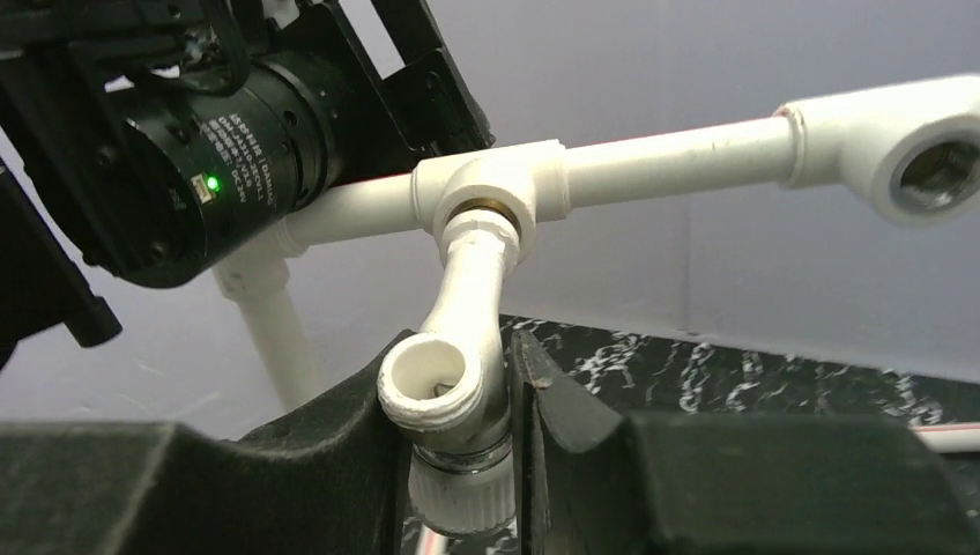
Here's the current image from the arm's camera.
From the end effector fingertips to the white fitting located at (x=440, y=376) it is 0.035 m.
